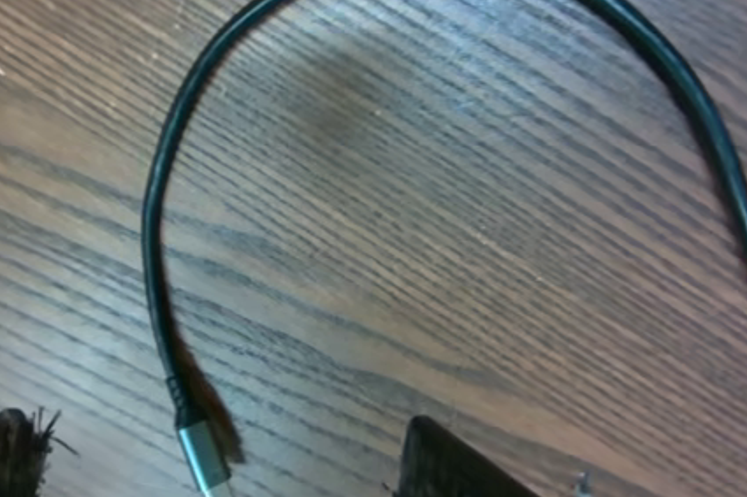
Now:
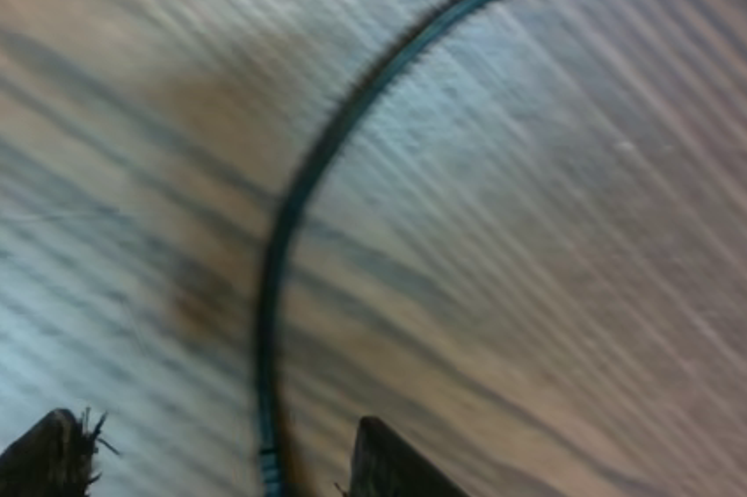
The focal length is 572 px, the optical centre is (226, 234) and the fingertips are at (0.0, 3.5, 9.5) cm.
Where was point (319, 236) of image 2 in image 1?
[178, 222]
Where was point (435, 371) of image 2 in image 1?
[284, 305]
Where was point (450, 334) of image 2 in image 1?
[287, 276]
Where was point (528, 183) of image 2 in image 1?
[313, 155]
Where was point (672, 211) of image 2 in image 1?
[428, 152]
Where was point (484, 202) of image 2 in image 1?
[285, 175]
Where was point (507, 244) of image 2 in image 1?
[309, 202]
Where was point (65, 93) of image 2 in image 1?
out of view
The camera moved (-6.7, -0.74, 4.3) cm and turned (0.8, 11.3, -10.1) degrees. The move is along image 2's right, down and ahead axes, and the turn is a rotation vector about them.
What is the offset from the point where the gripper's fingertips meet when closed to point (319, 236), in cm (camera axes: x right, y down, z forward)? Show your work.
Match in image 1: (178, 222)
Lens distortion: small
Corrected for the turn = (178, 222) rotated by (-0.8, -11.3, 10.1) degrees = (64, 211)
Shift in x = 64 - 319 = -255 px
Pixels from centre = 64 - 226 = -162 px
Depth = (focal length · move right - pixels from centre · move ahead) / shift = (572 · (-6.7) - (-162) · 4.3) / (-255) = (-3832.4 - (-696.6)) / (-255) = -3135.8 / (-255) = 12.3 cm
Right of the camera = (x - centre x) · depth / focal length = (319 - 226) · 12.3 / 572 = 2.0 cm
Down from the camera = (y - centre y) · depth / focal length = (236 - 234) · 12.3 / 572 = 0.0 cm
From the fingertips = (right, down, depth) - fingertips = (2.0, 0.0, 12.3) - (0.0, 3.5, 9.5) = (2.0, -3.5, 2.8) cm
Is that point where the fingertips would close? no
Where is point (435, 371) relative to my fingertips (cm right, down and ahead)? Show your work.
Match in image 1: (284, 305)
Lens distortion: small
Corrected for the turn = (284, 305) rotated by (-0.8, -11.3, 10.1) degrees = (157, 312)
Shift in x = 157 - 435 = -278 px
Pixels from centre = 157 - 226 = -69 px
Depth = (focal length · move right - pixels from centre · move ahead) / shift = (572 · (-6.7) - (-69) · 4.3) / (-278) = (-3832.4 - (-296.7)) / (-278) = -3535.7 / (-278) = 12.7 cm
Right of the camera = (x - centre x) · depth / focal length = (435 - 226) · 12.7 / 572 = 4.6 cm
Down from the camera = (y - centre y) · depth / focal length = (371 - 234) · 12.7 / 572 = 3.0 cm
From the fingertips = (right, down, depth) - fingertips = (4.6, 3.0, 12.7) - (0.0, 3.5, 9.5) = (4.6, -0.5, 3.2) cm
Is that point where the fingertips would close? no
